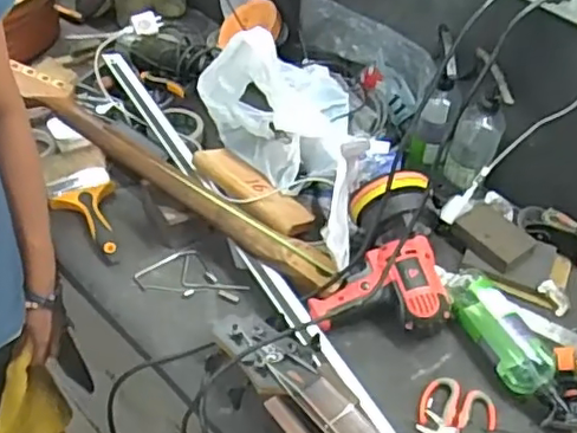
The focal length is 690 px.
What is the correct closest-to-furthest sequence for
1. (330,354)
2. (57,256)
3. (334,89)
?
(330,354) < (57,256) < (334,89)

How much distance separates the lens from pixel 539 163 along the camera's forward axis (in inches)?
39.53

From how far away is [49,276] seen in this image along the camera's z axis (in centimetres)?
97.3

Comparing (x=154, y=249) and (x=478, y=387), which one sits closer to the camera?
(x=478, y=387)

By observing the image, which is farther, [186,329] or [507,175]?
[507,175]

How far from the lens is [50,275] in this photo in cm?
97.2

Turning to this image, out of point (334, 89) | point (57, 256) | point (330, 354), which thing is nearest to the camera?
point (330, 354)

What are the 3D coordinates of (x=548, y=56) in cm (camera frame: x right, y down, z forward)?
(33.1, -20.4, 89.1)

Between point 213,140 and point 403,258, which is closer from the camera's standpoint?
point 403,258

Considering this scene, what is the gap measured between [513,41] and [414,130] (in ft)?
0.791

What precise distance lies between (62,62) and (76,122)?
0.353 m

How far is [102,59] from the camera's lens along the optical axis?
3.996ft

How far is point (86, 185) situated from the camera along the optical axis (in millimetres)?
1055

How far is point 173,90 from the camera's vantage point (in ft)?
3.992

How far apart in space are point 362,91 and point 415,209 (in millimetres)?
327

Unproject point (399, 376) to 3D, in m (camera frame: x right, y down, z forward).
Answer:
(0.138, 0.201, 0.872)

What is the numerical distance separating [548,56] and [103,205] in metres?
0.664

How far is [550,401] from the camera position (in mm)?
824

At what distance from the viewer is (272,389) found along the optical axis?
0.784 m

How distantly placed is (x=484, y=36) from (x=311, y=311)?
441mm

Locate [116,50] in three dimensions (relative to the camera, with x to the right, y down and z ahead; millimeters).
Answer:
(-313, -302, 1254)

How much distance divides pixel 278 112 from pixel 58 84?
327 millimetres

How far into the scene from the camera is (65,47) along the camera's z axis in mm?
1347
